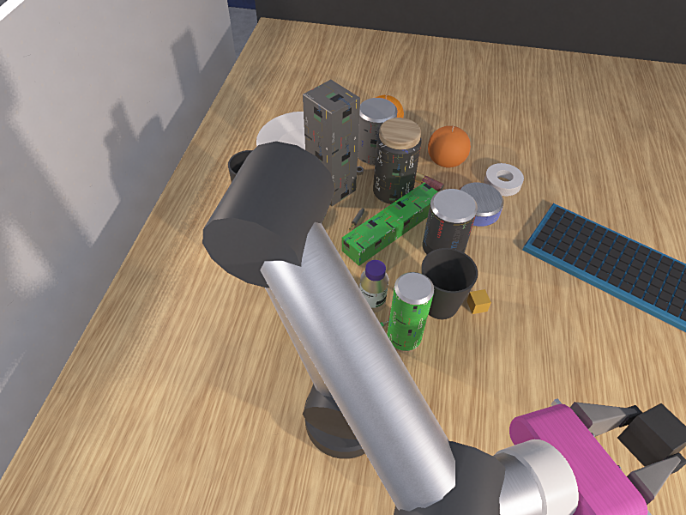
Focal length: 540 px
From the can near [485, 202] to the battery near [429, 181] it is 118 millimetres.
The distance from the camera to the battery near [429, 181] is 1013 millimetres.
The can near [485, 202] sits 954 millimetres from the camera.
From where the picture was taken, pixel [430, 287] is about 716 millimetres away.
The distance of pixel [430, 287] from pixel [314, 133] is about 349 millimetres.
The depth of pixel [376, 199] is 1005 millimetres.
